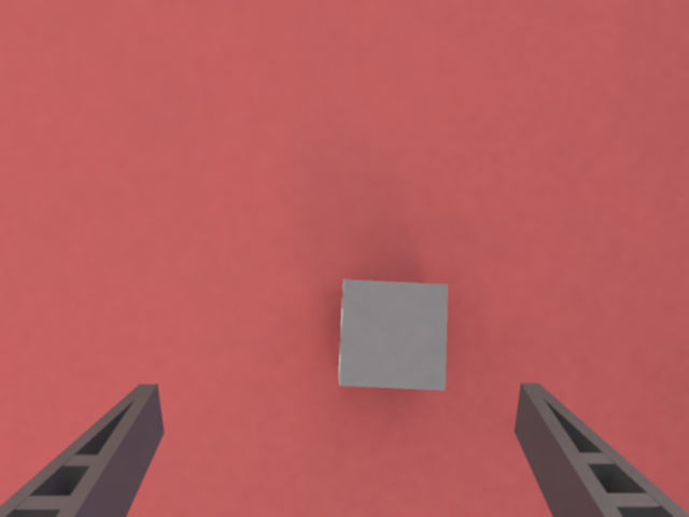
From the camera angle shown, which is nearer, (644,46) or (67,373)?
(67,373)

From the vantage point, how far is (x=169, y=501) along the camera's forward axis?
0.835 ft

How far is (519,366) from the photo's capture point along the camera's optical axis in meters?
0.265

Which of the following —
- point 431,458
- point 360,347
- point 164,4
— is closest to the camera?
point 360,347

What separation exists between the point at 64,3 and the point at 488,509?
34.5 cm

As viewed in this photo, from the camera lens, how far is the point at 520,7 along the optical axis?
0.941ft

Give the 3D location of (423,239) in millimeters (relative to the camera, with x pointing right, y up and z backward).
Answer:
(41, 10, -271)

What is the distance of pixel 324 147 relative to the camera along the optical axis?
0.276m

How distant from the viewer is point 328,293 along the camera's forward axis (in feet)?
0.877

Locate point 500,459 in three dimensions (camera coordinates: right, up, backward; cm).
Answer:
(7.8, -10.0, -26.0)

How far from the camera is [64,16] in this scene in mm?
281

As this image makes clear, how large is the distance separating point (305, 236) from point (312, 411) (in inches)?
3.50

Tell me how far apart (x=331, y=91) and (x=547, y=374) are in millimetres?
186

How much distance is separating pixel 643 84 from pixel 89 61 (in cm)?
29.9

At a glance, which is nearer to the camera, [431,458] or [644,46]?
[431,458]

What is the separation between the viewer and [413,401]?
0.860 feet

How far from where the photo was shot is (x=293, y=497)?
0.256 meters

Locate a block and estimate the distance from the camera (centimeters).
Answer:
(393, 335), 22.1 centimeters
